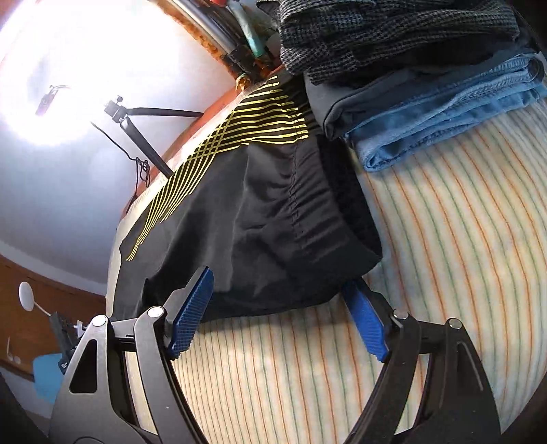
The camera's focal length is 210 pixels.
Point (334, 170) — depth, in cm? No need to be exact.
12 cm.
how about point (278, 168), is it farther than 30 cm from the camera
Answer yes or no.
No.
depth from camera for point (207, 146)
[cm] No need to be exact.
21 cm.
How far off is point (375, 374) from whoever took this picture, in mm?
82 mm.
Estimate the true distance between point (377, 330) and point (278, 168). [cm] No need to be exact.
12 cm.
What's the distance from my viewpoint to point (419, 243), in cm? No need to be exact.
10 cm.
